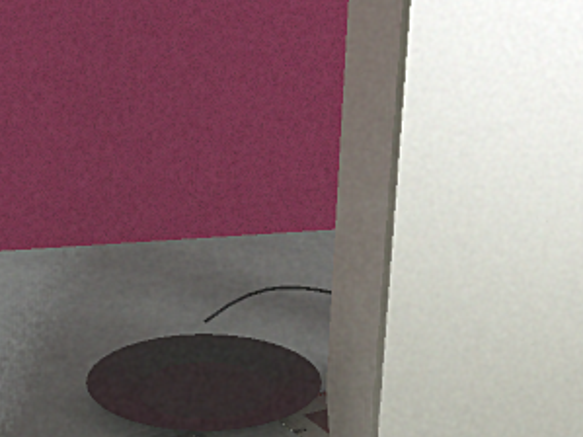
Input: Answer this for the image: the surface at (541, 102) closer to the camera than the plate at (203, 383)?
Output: yes
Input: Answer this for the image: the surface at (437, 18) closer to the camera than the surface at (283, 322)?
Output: yes
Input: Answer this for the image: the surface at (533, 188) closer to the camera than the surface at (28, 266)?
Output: yes
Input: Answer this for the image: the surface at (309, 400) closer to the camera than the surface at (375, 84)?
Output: no
